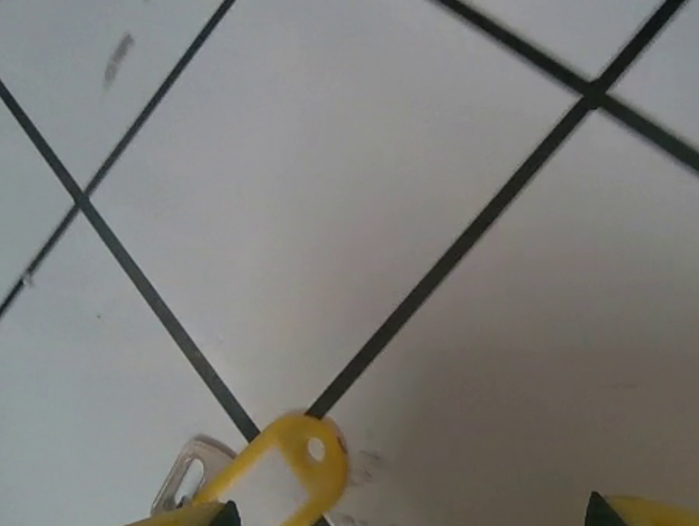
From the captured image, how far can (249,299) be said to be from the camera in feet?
0.480

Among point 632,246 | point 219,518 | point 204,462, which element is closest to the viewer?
point 219,518

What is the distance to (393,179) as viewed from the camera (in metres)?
0.135

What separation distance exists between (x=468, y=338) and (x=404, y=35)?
2.82 inches

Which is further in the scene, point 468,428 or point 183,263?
point 183,263

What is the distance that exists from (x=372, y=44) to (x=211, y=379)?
8.7cm

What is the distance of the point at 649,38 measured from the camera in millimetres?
115

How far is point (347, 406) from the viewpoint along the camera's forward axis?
0.127 m

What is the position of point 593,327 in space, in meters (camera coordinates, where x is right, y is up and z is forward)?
(0.044, -0.012, 0.107)

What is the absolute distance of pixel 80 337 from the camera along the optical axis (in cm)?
17.1

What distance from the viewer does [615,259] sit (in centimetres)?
10.8

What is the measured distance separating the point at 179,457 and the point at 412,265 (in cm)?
7.2

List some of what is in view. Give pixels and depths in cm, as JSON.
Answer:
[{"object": "key", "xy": [288, 517], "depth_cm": 12.8}]

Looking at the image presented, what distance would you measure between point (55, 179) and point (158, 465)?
9.5cm

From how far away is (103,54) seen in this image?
195 mm

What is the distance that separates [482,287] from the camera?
0.391 ft

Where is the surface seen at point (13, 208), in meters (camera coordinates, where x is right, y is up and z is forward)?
(-0.103, 0.016, 0.199)

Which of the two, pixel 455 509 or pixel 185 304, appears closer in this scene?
pixel 455 509
